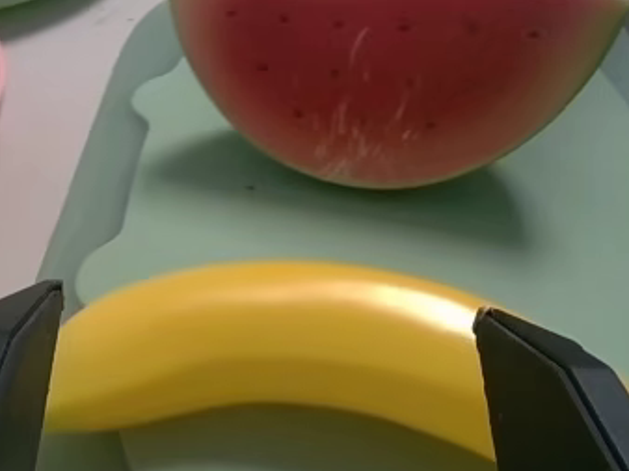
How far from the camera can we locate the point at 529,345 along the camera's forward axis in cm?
11.2

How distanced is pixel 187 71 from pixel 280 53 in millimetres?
95

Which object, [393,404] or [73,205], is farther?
[73,205]

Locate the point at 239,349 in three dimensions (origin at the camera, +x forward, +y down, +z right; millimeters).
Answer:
(179, 28, -19)

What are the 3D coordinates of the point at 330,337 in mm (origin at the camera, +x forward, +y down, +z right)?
(180, 25, 3)

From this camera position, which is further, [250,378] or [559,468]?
[250,378]

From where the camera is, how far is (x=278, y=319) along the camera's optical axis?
181 mm

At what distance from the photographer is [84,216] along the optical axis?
0.259 metres

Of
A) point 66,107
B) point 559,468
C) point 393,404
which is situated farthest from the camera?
point 66,107

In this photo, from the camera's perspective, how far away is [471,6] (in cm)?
23.3

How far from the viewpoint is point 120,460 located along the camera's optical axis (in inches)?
7.26

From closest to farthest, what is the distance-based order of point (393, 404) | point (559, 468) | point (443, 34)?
point (559, 468)
point (393, 404)
point (443, 34)

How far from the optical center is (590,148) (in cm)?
29.5

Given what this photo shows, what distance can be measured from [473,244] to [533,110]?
0.046 metres

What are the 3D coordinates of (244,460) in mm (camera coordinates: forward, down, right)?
(185, 58, -18)

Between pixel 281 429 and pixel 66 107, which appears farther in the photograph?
pixel 66 107

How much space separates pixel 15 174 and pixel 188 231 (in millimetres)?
80

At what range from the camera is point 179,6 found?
0.258 meters

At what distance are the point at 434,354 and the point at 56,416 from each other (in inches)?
3.64

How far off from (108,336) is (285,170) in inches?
4.77

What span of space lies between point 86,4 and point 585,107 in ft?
0.812

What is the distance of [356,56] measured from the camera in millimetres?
244

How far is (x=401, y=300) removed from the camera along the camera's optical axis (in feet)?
0.609
